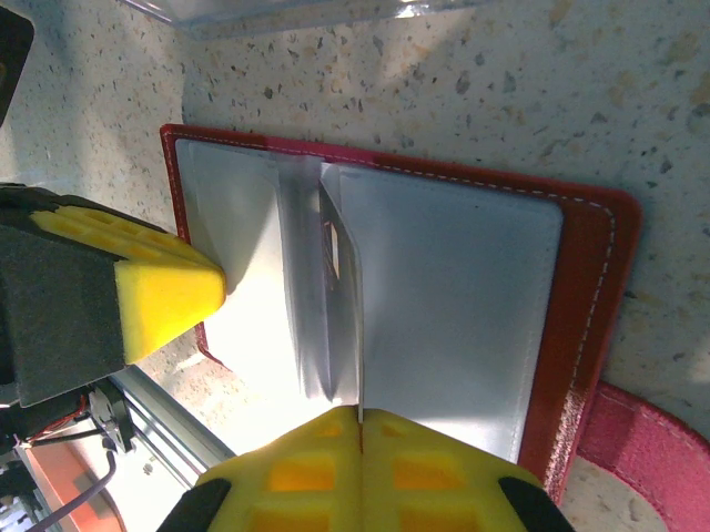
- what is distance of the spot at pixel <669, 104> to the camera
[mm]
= 69
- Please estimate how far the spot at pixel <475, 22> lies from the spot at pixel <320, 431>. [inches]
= 3.3
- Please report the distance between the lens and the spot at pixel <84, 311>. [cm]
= 13.1
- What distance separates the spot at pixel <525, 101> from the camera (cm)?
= 8.3
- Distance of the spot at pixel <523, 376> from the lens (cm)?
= 9.9
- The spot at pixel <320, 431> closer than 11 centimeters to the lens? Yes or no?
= Yes
